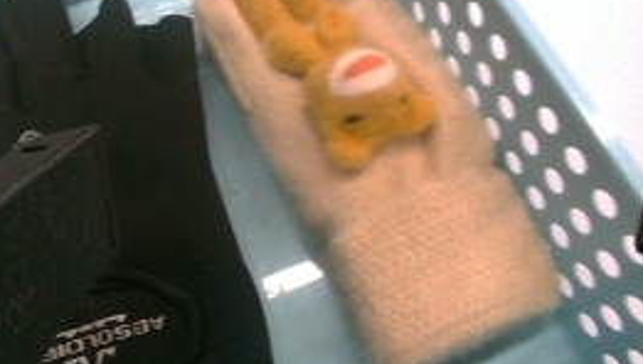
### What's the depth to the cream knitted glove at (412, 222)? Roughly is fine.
17 centimetres

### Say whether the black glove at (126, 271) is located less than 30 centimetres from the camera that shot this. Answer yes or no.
Yes

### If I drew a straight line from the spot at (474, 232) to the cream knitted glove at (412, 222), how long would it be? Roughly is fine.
2 centimetres

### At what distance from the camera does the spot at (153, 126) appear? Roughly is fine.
20 centimetres

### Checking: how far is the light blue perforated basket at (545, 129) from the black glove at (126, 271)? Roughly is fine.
14 centimetres

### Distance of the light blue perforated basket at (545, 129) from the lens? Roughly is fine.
16 centimetres

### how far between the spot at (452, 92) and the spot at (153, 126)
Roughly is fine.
11 centimetres

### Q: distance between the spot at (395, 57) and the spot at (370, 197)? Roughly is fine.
5 centimetres

